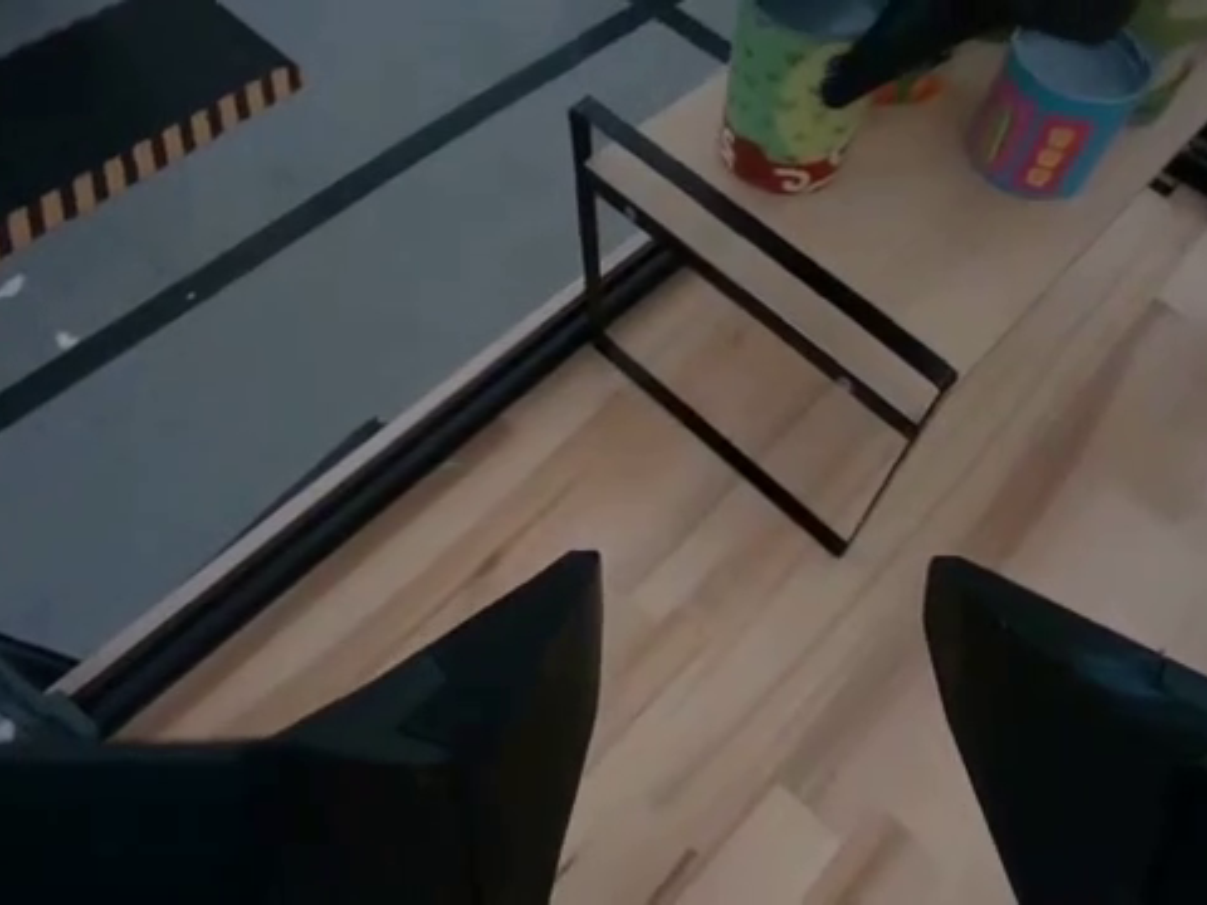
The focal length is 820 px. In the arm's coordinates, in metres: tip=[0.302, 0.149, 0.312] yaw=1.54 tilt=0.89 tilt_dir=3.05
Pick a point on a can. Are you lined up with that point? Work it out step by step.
Can: pixel (1067, 86)
Where the gripper would land if lowered straight down: (680, 849)
Offset right in the image ~ 0.152 m
Offset up in the image ~ 0.275 m
Image right, in the arm's axes = (cos(yaw), sin(yaw)) = (cos(1.54), sin(1.54)) = (0.031, 1.000)
Image up, in the arm's axes = (-sin(yaw), cos(yaw)) = (-1.000, 0.031)
Move = offset right * image right + offset up * image up = 0.152 * (0.031, 1.000) + 0.275 * (-1.000, 0.031) = (-0.270, 0.161) m
Target = tip + move = (0.302, 0.149) + (-0.270, 0.161) = (0.032, 0.310) m
Distance to move = sqrt((-0.270)**2 + 0.161**2) = 0.314 m
Lined up (within 0.02 m)? 0.314 >= 0.02, so no
